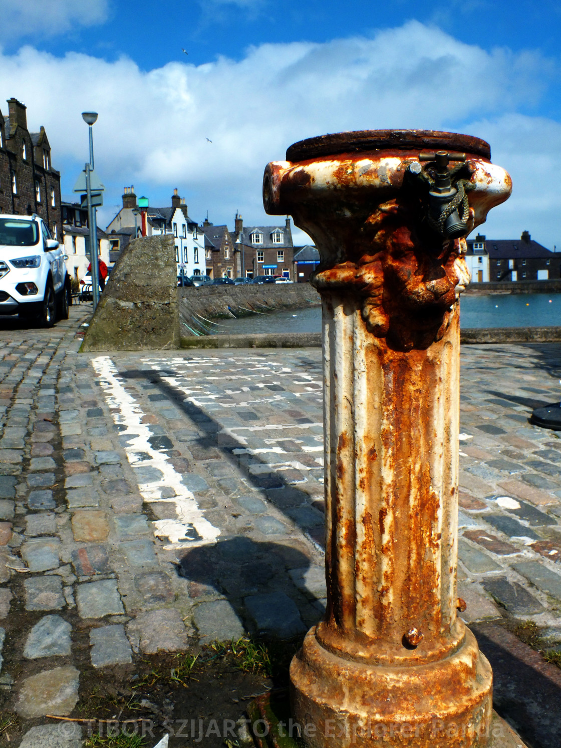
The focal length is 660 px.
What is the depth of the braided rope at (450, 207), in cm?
155.4
